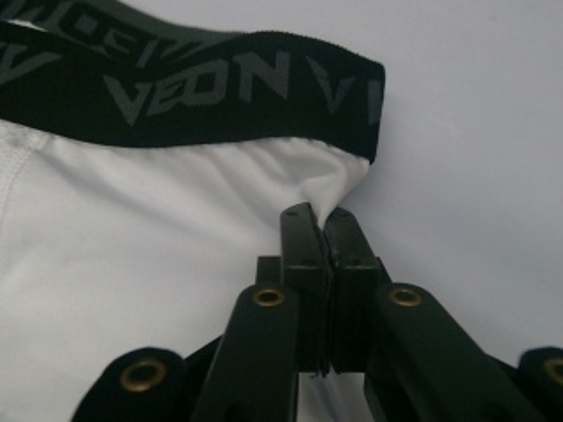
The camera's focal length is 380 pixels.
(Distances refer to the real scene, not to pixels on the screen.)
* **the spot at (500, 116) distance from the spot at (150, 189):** 125mm
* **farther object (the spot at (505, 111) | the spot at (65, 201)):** the spot at (505, 111)
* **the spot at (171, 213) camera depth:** 98mm
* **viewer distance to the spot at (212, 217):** 98mm
